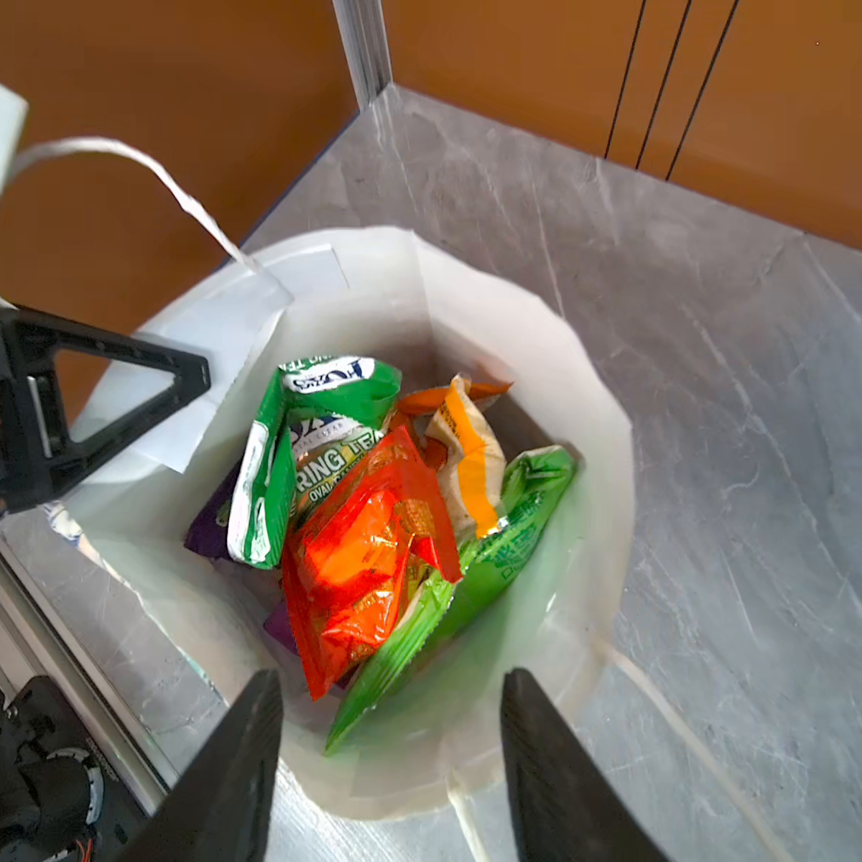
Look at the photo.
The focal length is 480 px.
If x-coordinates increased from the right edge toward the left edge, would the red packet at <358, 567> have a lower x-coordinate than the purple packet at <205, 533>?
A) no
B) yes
B
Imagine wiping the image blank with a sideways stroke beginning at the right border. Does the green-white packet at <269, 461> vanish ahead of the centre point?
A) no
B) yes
A
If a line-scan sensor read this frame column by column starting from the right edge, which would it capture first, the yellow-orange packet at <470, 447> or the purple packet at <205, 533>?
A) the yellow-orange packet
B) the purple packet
A
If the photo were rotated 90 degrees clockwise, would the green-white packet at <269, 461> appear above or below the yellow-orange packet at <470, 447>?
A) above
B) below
A
